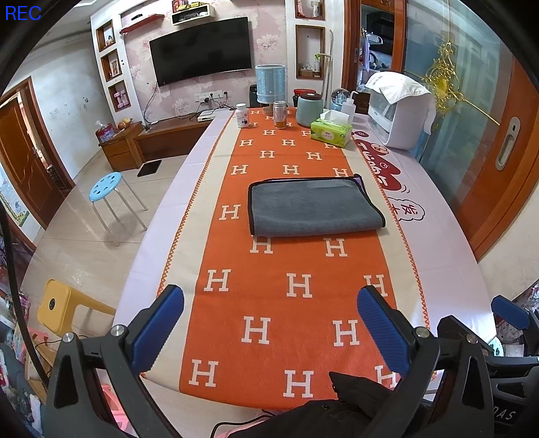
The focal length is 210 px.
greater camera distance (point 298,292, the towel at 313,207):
The towel at 313,207
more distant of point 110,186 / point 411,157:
Point 110,186
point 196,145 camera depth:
0.72 meters
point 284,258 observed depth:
0.39 meters
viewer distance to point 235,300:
0.34 meters
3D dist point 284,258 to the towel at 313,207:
0.14 meters
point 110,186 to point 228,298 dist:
1.32 meters
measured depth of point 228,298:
0.35 meters
